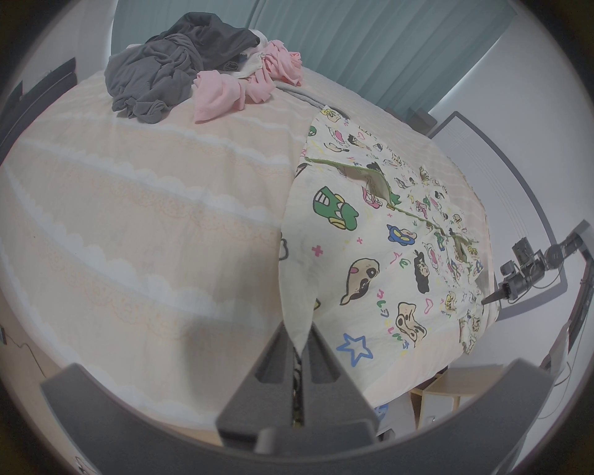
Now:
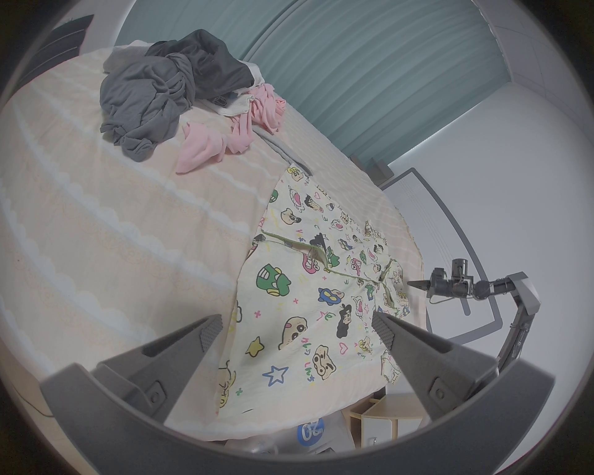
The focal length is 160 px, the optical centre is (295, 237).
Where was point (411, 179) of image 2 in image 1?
[457, 124]
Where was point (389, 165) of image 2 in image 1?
[430, 112]
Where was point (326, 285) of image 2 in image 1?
[394, 223]
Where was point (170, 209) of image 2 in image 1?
[190, 151]
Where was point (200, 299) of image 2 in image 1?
[229, 239]
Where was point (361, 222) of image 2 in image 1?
[415, 168]
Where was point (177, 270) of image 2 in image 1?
[199, 206]
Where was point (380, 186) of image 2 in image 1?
[425, 134]
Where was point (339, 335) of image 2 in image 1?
[421, 289]
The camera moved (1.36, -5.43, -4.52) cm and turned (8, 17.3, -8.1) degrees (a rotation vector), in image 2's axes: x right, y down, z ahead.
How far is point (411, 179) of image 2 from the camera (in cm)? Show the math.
Match in image 1: (457, 124)
Lens distortion: too large to triangulate
Depth ~ 130.2 cm
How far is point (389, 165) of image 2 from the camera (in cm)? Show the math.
Match in image 1: (430, 112)
Lens distortion: too large to triangulate
Depth ~ 157.0 cm
